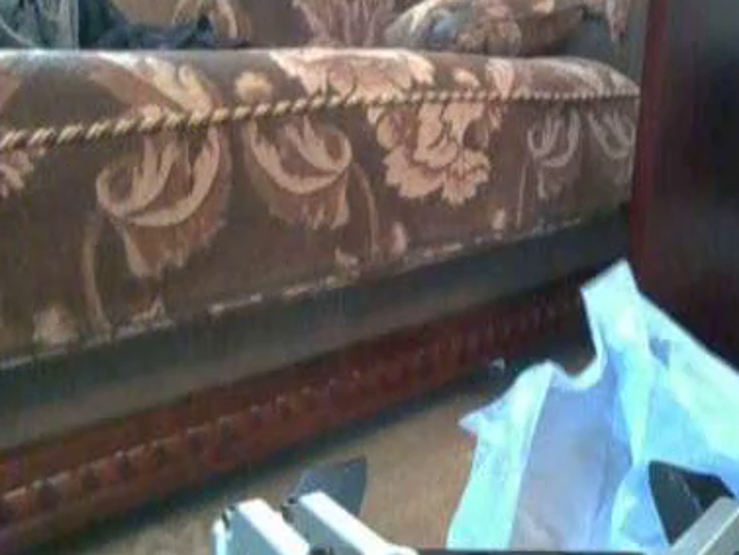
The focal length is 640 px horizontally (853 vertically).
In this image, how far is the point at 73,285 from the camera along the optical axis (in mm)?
676

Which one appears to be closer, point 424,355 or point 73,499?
point 73,499

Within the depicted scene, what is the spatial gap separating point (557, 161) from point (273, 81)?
47.8cm

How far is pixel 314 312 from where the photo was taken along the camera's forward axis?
0.90 metres

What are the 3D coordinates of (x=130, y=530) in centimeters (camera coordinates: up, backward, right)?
(-24.5, -89.2, -30.3)

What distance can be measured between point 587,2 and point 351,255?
0.76m

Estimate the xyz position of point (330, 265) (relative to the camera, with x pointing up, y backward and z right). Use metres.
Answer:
(0.011, -0.809, -0.045)

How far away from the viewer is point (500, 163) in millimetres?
945

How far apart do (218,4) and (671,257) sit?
95.1cm

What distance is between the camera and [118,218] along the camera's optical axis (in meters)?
0.69

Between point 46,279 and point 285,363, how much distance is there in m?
0.32

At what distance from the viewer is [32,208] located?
2.152 ft

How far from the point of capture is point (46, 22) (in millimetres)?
1069

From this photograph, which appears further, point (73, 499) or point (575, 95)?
point (575, 95)

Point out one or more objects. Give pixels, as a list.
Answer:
- bag [628, 448]

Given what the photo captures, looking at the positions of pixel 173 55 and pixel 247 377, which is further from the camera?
pixel 247 377

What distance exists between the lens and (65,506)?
2.518 feet

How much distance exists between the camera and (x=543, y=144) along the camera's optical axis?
99.6cm
